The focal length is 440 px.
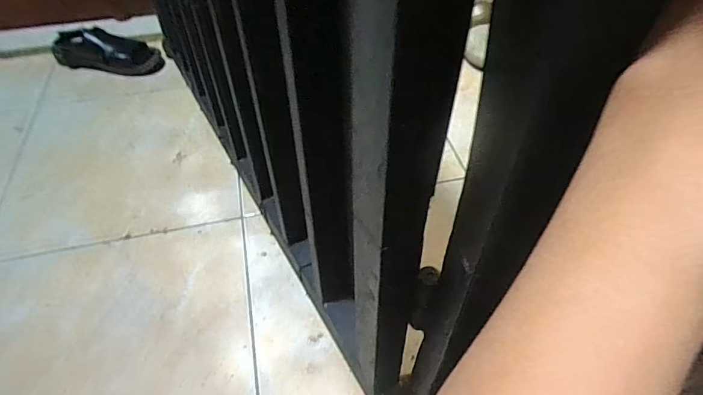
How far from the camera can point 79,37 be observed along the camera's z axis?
0.950 meters

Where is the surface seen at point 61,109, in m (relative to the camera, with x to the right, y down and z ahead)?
(-0.566, -0.171, 0.855)

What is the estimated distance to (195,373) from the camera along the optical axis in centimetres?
55.5

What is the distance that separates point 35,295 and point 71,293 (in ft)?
0.142

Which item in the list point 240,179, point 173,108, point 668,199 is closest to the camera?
point 668,199

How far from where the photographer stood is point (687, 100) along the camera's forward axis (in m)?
0.132

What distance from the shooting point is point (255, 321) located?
1.961 feet

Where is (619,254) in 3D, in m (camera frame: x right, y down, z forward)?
(0.077, 0.016, 0.126)

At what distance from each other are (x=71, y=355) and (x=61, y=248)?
0.530 ft

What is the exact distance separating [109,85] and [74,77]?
3.29 inches

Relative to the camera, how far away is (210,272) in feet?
2.126

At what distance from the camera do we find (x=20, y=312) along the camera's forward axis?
578 millimetres

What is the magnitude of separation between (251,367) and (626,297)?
520 mm

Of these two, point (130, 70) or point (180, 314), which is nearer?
point (180, 314)

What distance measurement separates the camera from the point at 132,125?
32.62 inches

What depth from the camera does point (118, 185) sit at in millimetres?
758

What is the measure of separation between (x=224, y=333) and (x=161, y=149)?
0.386 meters

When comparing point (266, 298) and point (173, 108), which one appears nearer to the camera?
point (266, 298)

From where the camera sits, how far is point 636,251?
124mm

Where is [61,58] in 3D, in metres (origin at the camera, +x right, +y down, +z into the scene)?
(-0.615, -0.295, 0.930)

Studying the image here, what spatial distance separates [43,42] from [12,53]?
0.063 meters

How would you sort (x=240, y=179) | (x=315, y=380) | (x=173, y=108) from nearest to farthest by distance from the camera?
(x=315, y=380)
(x=240, y=179)
(x=173, y=108)

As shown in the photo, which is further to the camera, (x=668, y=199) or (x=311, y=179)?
(x=311, y=179)
